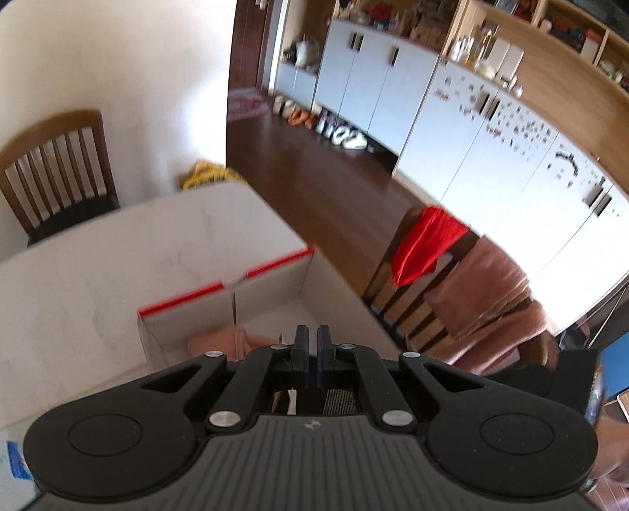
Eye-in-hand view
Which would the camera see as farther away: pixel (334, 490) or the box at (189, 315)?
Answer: The box at (189, 315).
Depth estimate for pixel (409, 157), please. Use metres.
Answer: 1.899 m.
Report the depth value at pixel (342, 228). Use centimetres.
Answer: 163.0 cm.
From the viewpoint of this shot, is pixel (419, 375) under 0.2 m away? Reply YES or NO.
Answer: YES.
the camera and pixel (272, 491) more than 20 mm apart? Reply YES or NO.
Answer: YES.
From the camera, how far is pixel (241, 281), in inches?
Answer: 11.8 in.
